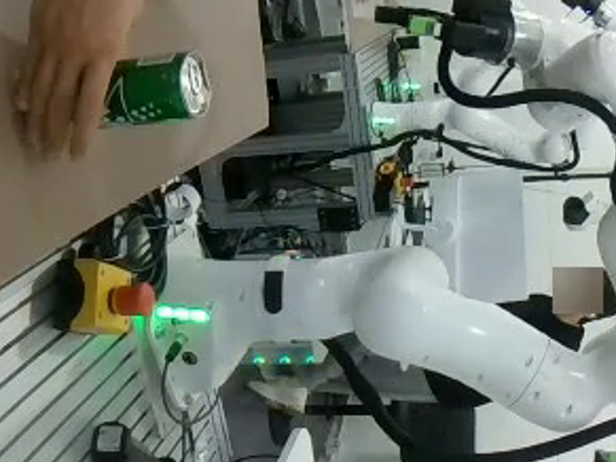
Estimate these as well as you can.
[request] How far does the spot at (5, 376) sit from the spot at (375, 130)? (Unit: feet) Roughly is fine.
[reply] About 7 feet, straight-line.
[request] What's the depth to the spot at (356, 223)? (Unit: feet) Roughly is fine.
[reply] Depth: 10 feet.
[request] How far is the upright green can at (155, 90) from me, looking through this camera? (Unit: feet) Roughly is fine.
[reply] Looks like 2 feet.
